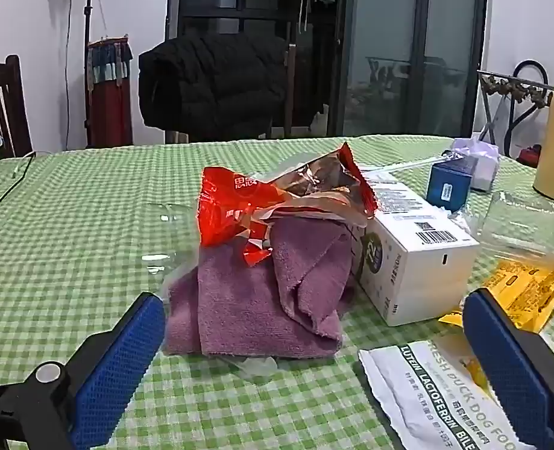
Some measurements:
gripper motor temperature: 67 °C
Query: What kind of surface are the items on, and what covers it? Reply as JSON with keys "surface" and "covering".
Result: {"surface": "table", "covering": "green and white checked tablecloth"}
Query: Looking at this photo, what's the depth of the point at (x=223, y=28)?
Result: 127.8 inches.
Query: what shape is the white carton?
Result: It's a rectangular box.
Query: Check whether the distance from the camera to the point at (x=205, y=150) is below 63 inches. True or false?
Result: True
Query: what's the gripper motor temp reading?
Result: The gripper motor temperature is 67 °C.
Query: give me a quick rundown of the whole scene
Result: A cluttered table in an indoor room, with a folded purple towel in the middle and a red wrapper lying on top of it. Boxes, yellow packets and a dog food pouch sit to the right. Behind the table there's a dark puffy jacket draped over a chair and dark-framed glass doors.
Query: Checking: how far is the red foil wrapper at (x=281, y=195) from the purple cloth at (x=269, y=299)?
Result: 3.2 inches or so.
